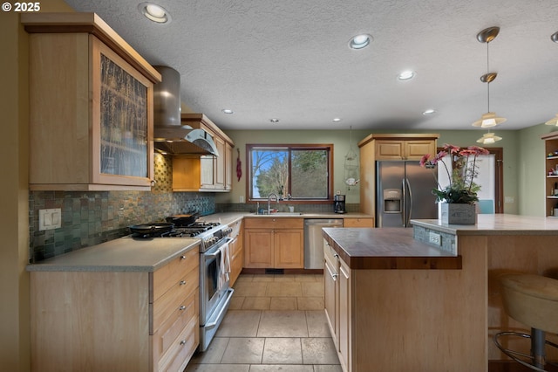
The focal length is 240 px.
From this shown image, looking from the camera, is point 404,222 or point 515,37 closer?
point 515,37

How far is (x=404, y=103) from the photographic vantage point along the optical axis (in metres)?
3.18

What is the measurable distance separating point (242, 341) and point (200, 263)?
2.69ft

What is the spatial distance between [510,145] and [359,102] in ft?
12.2

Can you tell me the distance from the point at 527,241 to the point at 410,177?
2196 millimetres

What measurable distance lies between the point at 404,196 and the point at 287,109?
2.22 m

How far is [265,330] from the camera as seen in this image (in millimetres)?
2289

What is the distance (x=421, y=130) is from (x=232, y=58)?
4.01 metres

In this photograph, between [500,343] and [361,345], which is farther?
[500,343]

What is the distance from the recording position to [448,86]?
2.66 m

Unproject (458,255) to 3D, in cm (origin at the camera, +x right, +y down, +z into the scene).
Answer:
(104, 40, 140)

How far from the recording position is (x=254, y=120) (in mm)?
3963

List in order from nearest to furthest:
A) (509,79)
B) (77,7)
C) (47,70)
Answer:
(47,70), (77,7), (509,79)

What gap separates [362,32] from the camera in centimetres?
175

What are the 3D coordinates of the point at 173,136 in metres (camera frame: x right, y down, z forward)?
(-0.90, -0.42, 2.06)

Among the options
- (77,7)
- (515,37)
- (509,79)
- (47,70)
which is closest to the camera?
(47,70)

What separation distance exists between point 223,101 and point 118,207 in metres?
1.78

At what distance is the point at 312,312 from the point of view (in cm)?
264

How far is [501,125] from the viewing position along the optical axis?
14.2ft

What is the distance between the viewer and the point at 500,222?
1.76 m

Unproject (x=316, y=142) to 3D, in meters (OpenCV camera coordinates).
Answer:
(0.71, -0.81, 4.54)

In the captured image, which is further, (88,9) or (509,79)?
(509,79)

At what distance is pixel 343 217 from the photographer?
12.5 feet
